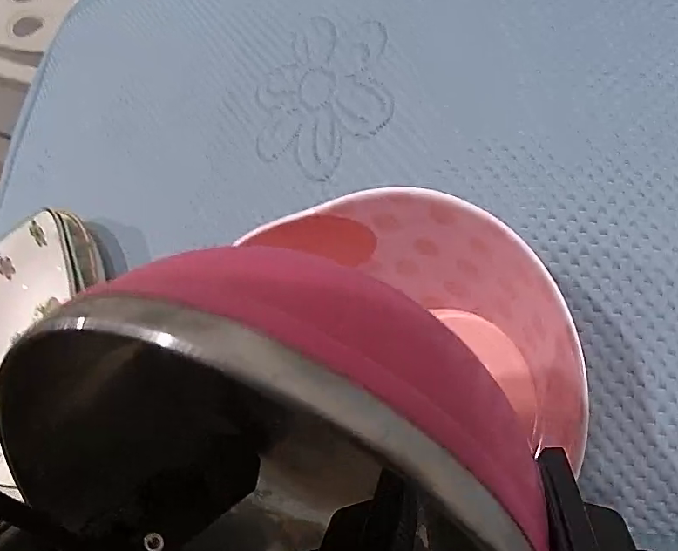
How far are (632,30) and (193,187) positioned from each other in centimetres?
25.6

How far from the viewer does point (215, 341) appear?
2.71 inches

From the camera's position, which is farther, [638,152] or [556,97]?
[556,97]

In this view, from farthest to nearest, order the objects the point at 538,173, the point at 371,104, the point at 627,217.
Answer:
1. the point at 371,104
2. the point at 538,173
3. the point at 627,217

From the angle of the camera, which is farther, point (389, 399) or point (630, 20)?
point (630, 20)

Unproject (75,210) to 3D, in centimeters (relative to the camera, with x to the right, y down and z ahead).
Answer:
(-21.9, -5.6, 40.3)

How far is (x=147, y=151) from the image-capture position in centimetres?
36.2

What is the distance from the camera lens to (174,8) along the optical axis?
40.5 cm

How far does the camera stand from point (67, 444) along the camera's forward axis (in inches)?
4.24

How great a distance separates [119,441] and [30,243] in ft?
1.05

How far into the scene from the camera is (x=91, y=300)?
0.08 m

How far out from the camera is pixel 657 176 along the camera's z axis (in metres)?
0.18

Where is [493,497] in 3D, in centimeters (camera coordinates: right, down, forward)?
(2.1, 3.1, 6.8)

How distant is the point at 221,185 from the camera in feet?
1.01

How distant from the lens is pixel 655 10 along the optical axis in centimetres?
19.5

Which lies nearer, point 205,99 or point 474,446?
point 474,446

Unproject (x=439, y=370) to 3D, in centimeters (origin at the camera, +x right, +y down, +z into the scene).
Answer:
(1.6, 1.5, 8.3)

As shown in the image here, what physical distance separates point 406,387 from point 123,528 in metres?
0.08

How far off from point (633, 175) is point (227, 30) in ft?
0.96

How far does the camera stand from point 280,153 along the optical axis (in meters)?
0.29

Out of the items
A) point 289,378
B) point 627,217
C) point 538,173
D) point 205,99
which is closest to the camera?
point 289,378

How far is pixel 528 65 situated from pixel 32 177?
473 mm
